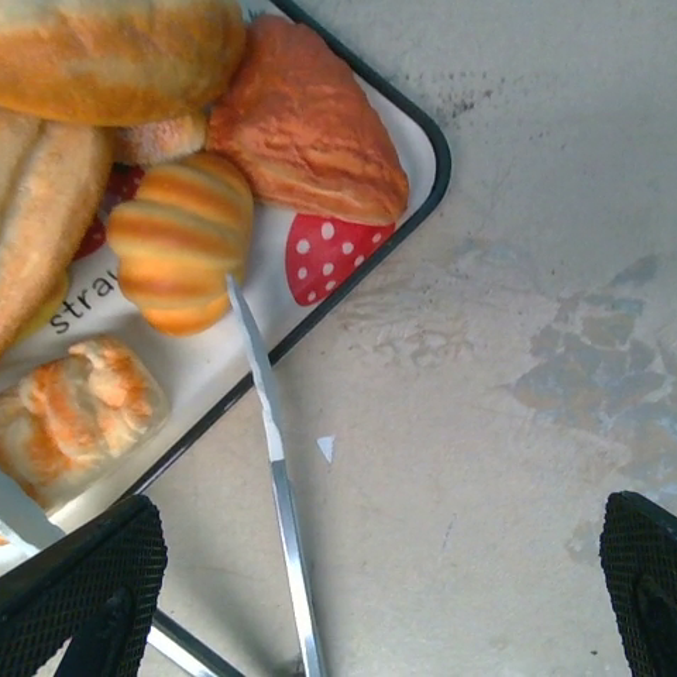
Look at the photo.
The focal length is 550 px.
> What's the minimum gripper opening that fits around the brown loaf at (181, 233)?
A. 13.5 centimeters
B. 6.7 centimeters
B
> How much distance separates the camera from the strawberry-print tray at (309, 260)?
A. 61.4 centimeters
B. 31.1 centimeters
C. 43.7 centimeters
B
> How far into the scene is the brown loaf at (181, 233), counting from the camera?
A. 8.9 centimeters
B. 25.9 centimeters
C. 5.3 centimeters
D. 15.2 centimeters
B
